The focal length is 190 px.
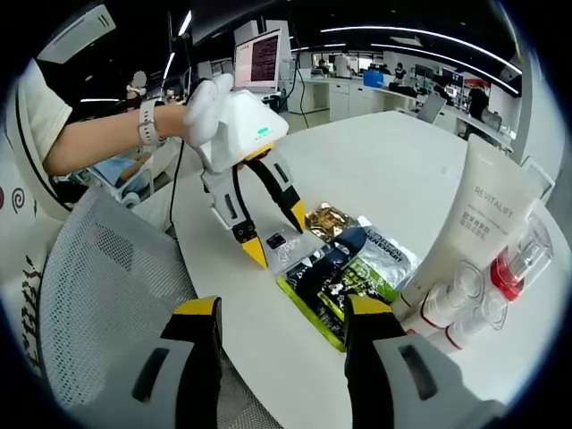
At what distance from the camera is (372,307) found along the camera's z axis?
0.278 ft

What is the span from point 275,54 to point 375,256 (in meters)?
0.61

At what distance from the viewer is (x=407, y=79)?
320.1 cm

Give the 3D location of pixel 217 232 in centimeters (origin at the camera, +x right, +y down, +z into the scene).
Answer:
(-10.3, 2.8, 28.4)

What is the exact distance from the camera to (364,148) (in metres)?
0.45

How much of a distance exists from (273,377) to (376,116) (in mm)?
954

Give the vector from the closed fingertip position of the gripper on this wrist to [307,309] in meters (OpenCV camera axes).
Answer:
(0.014, 0.047, 0.057)

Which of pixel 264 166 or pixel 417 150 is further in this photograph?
pixel 417 150

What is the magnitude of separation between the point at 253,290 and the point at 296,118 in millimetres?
3432

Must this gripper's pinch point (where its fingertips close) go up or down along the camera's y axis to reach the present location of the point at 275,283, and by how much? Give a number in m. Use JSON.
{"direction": "down", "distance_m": 0.026}

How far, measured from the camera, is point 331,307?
0.592 ft

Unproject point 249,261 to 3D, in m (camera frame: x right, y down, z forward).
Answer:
(-0.044, 0.061, 0.240)

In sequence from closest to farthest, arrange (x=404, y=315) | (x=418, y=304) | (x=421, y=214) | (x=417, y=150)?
(x=418, y=304) → (x=404, y=315) → (x=421, y=214) → (x=417, y=150)

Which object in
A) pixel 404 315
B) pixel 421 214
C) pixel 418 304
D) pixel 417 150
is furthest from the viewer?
pixel 417 150

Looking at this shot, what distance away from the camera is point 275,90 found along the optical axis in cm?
50.4

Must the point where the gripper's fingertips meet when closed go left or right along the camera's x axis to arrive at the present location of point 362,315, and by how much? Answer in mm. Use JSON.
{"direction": "right", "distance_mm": 29}

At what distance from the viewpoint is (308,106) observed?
319.1 centimetres

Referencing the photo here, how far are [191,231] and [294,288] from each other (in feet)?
0.65

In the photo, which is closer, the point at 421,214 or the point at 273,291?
the point at 273,291

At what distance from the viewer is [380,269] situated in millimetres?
203

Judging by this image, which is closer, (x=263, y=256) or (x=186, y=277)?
(x=263, y=256)

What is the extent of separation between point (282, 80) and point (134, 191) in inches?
134.35

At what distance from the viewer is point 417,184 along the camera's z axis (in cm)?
32.2

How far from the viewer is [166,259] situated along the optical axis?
0.24 meters

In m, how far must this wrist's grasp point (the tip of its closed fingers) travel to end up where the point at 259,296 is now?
0.09

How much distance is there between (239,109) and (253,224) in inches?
4.78

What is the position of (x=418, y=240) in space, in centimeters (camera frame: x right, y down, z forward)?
(20.1, 3.8, 22.6)
